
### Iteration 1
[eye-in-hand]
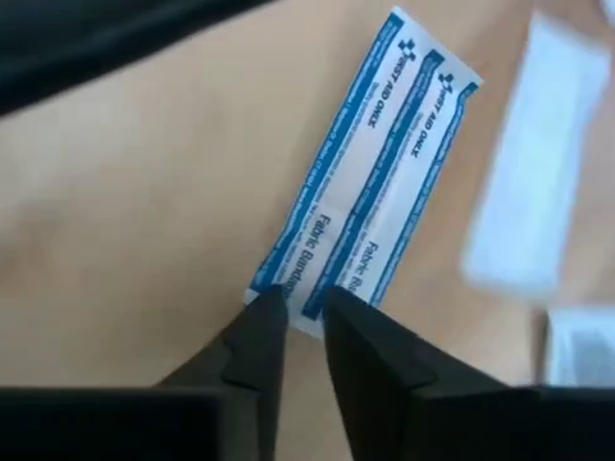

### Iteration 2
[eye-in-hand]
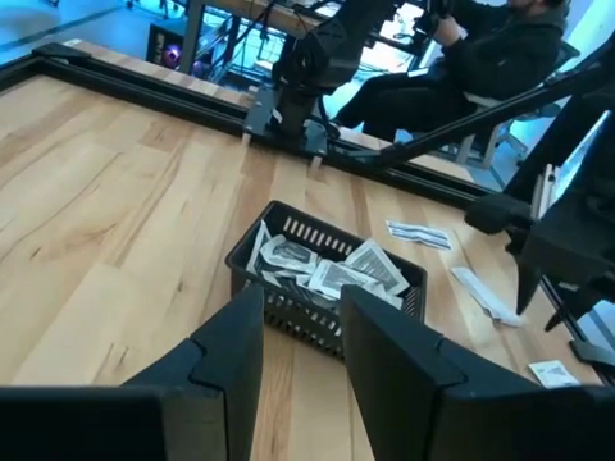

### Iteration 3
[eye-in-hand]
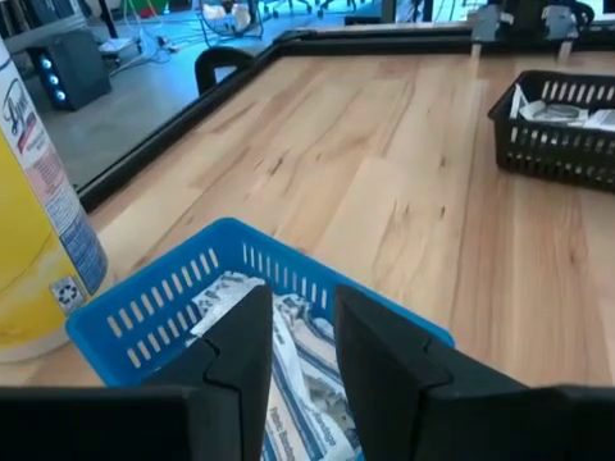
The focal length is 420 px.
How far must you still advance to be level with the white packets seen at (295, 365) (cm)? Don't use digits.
six centimetres
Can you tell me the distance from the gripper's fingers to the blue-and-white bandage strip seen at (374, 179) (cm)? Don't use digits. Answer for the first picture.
four centimetres
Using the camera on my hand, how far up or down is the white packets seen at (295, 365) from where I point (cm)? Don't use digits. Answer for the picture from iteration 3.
six centimetres down
